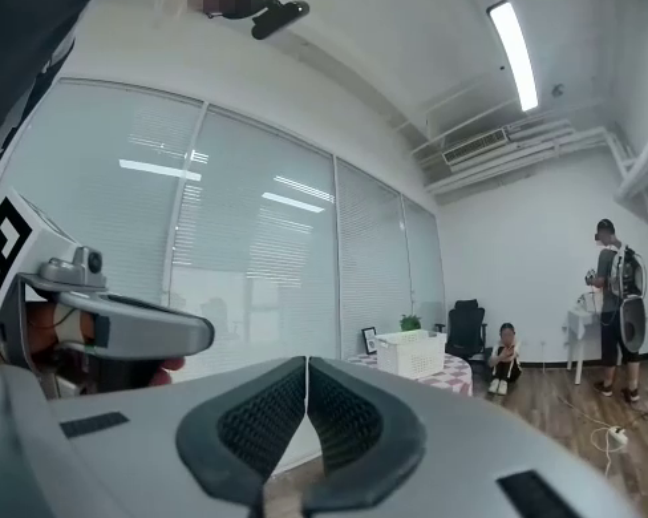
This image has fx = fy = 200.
With the point at 161,320 set to zero depth, the point at 300,314 sits at 1.118 metres.
With the point at 158,322 set to zero depth, the point at 453,332 sits at 2.375 metres.
With the point at 222,322 set to zero depth, the point at 428,137 sits at 1.540 metres.
Seen from the camera, the point at 259,250 lies at a depth of 1.114 metres.
